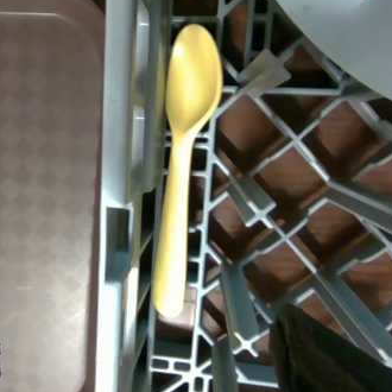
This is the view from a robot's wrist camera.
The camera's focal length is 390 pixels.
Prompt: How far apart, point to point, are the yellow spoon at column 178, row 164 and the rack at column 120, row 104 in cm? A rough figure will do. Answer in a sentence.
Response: It's about 8 cm.

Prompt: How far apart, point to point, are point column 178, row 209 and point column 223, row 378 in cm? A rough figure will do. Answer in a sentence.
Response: It's about 9 cm.

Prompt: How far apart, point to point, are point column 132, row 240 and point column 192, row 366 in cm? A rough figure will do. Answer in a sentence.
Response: It's about 12 cm.

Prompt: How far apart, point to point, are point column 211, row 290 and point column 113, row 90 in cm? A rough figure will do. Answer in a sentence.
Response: It's about 16 cm.

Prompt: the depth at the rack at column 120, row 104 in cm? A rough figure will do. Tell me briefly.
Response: 13 cm, roughly.

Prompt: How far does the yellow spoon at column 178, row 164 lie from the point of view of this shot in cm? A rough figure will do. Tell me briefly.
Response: 21 cm or so.

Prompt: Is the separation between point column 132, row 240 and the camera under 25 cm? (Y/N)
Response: Y

